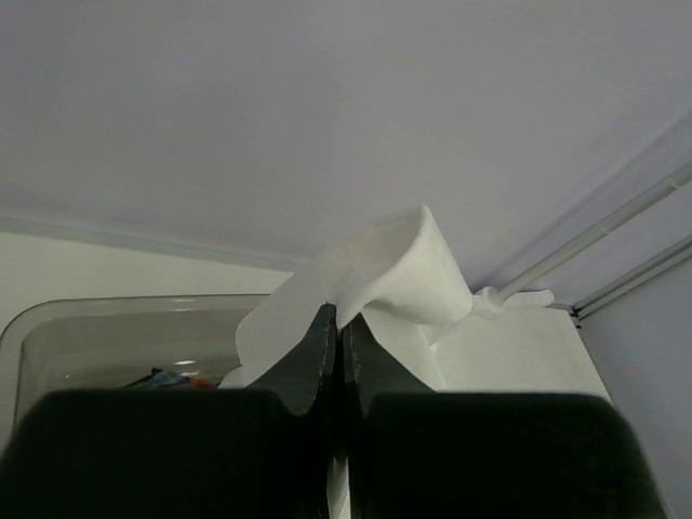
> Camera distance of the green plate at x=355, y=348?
This image doesn't seem to have a green plate in it.
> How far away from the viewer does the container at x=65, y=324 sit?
Roughly 39.7 cm
